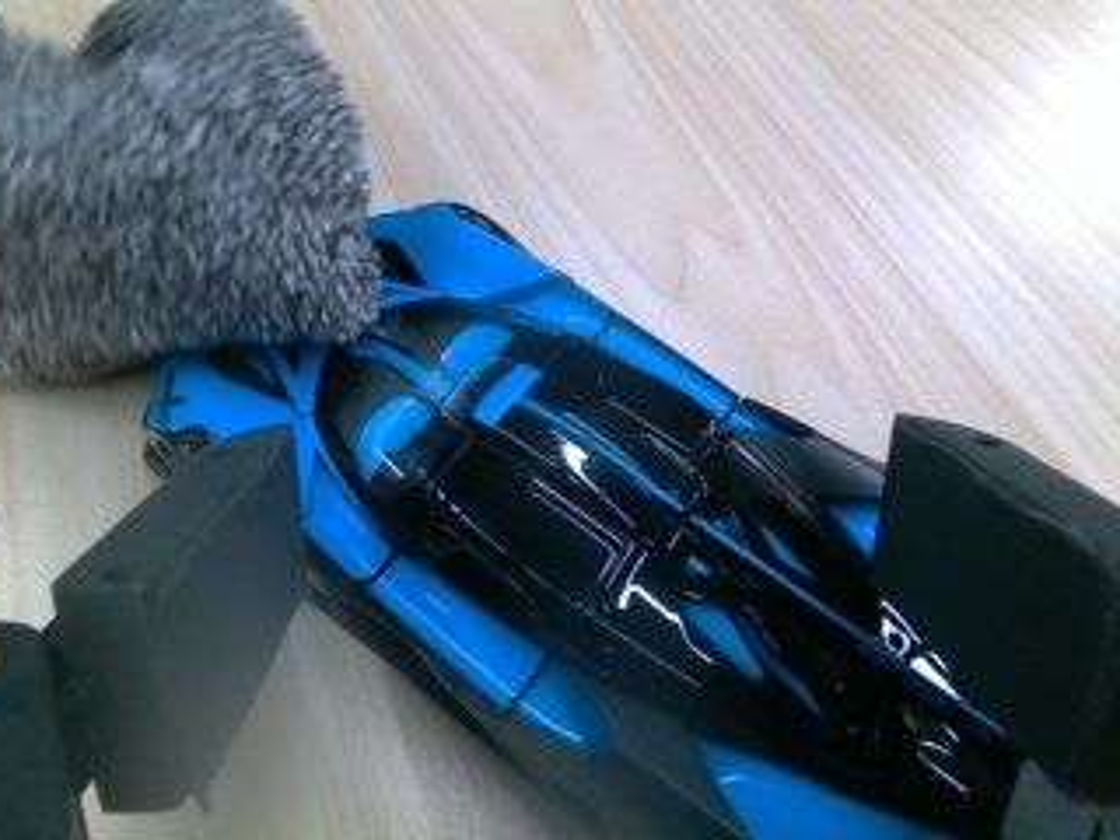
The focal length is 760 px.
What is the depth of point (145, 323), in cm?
11.7
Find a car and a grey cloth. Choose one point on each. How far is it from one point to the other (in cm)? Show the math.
Car: pixel (589, 530), depth ≈ 10.1 cm
Grey cloth: pixel (113, 187), depth ≈ 10.5 cm
Difference in the image plane ≈ 8.1 cm
Depth difference = 10.5 − 10.1 = 0.4 cm
Distance = √(difference in the image plane² + depth difference²) = √(8.1² + 0.4²) = 8.1 cm
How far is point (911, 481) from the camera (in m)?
0.082
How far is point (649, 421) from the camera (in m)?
0.108
